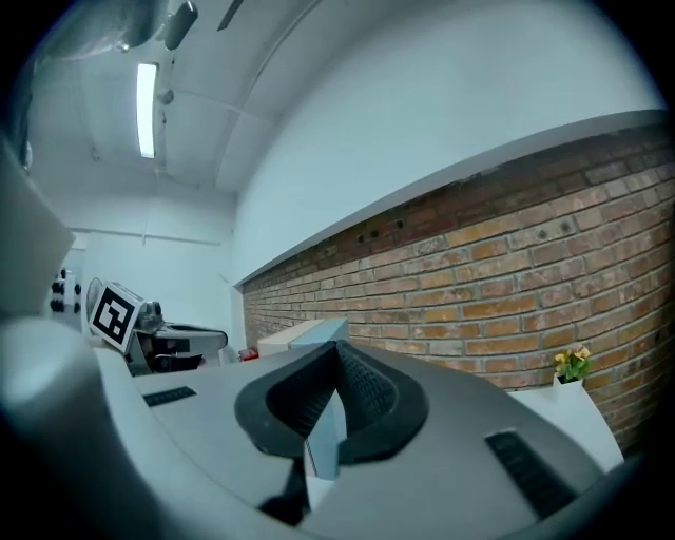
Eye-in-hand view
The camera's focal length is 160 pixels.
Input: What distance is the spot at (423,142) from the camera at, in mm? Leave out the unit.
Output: 387
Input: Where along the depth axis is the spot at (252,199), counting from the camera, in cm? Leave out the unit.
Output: 168.0
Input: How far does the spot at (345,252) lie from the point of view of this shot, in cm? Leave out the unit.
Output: 79.2
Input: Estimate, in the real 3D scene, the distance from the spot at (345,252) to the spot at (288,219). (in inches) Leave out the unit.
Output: 17.3
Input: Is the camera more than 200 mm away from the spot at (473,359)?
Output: Yes
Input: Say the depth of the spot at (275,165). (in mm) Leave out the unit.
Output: 1257
